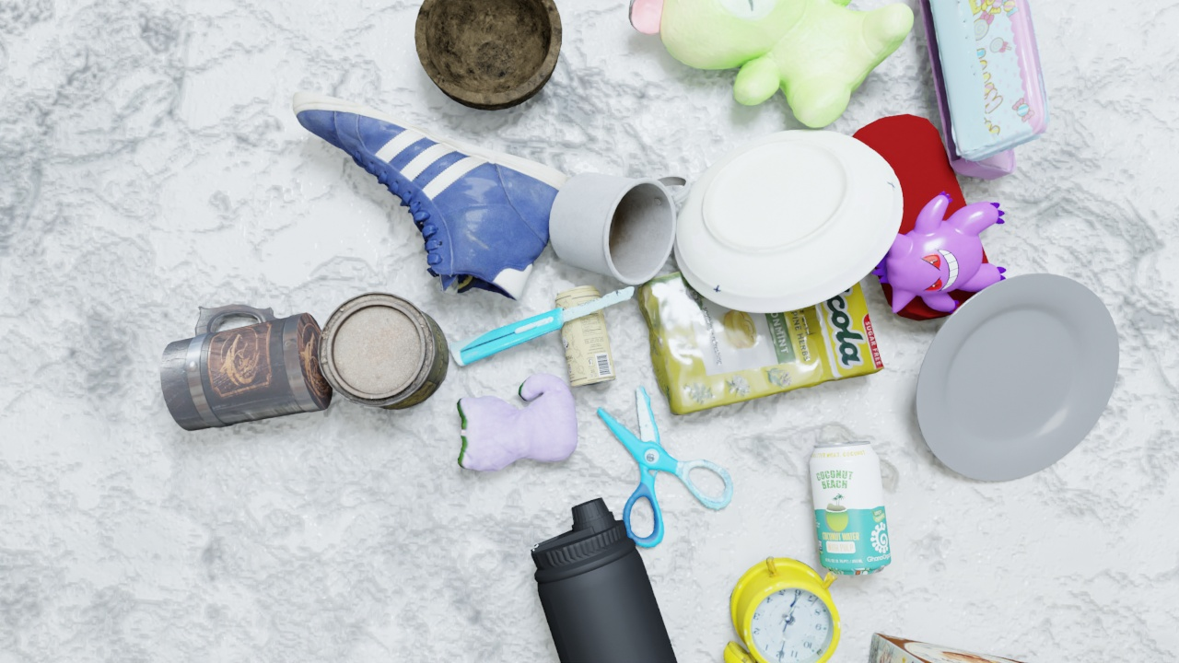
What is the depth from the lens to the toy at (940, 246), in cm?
66.1
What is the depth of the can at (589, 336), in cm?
70.3
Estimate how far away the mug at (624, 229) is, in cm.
68.7
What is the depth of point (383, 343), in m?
0.64
